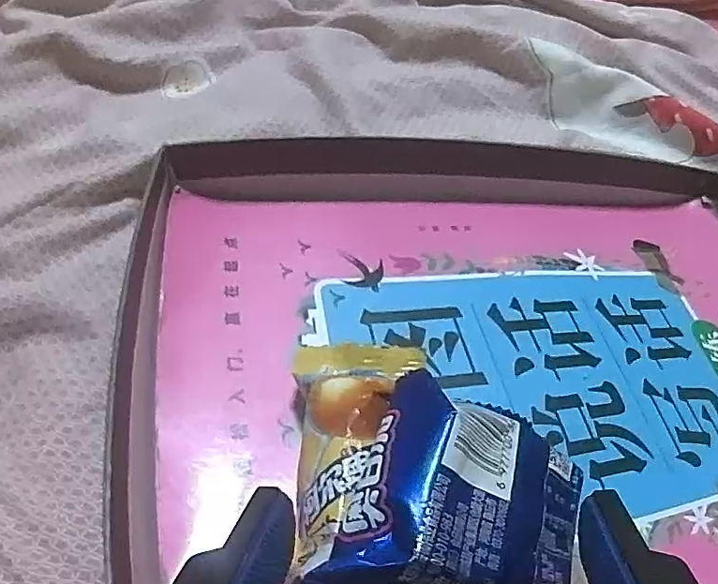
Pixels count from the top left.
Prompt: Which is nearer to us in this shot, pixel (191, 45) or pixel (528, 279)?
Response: Pixel (528, 279).

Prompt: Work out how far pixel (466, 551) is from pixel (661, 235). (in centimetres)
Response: 22.4 cm.

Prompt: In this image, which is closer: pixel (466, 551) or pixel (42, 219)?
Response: Pixel (466, 551).

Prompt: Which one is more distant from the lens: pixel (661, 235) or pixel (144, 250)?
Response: Pixel (661, 235).

